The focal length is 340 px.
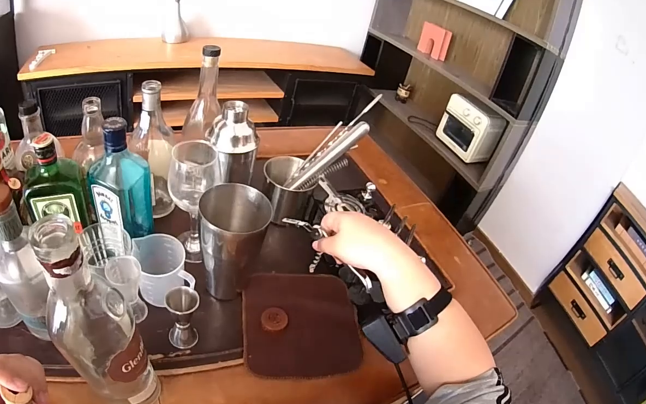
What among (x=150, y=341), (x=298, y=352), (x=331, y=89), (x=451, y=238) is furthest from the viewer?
(x=331, y=89)

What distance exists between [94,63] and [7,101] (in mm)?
547

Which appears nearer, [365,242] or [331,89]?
[365,242]

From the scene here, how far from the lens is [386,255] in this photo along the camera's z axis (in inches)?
15.71

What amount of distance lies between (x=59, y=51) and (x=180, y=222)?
1.287 metres

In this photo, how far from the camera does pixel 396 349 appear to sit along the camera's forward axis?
38.2 cm

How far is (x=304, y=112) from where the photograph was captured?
1771mm

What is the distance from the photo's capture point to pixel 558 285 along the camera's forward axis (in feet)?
4.943

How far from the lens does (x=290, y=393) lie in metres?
0.396

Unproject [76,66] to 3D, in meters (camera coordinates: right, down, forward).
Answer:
(-1.008, -0.557, 1.029)

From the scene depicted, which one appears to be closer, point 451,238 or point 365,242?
point 365,242

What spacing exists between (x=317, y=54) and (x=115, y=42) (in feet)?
3.437

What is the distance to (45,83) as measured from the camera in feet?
3.221

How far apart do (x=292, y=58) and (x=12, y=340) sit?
163.7 cm

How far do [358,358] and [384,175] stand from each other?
505mm

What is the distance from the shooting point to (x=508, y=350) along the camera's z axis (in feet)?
5.224

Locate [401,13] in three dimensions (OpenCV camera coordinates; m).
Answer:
(0.612, -1.288, 2.055)

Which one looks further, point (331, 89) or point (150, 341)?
point (331, 89)

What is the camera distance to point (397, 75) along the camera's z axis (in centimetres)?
217.8

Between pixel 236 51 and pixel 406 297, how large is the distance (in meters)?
1.533

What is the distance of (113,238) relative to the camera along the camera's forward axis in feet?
1.420

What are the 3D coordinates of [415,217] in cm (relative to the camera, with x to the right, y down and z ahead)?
(21.9, 4.0, 77.0)

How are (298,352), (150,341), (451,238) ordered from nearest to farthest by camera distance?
(150,341)
(298,352)
(451,238)
